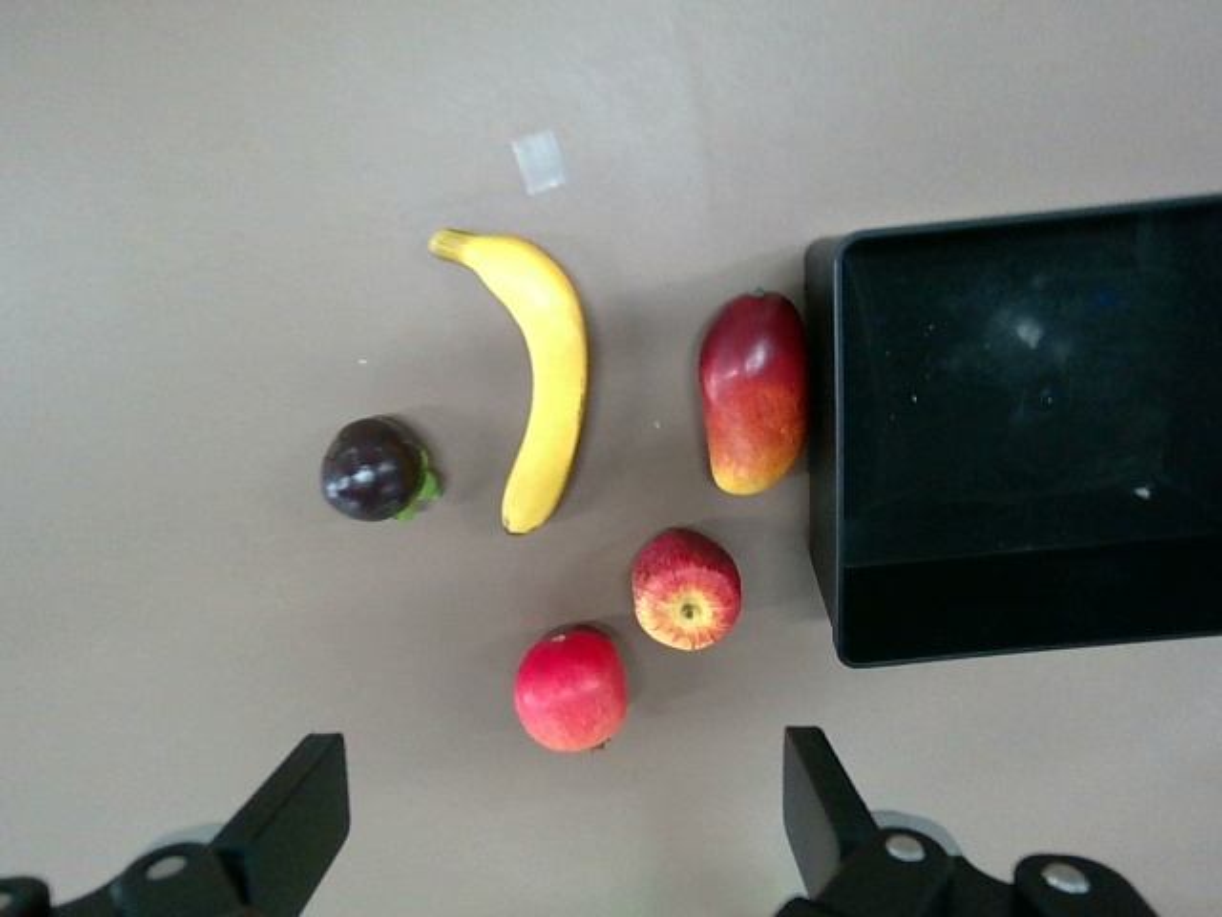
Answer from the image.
Turn the image a quarter turn anticlockwise: which of the banana or the pomegranate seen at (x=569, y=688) is then nearer the left-hand edge?
the banana
Using the usual image convention with the origin at the top-left corner, which has a smaller row index: the banana or the apple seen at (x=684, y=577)?
the banana
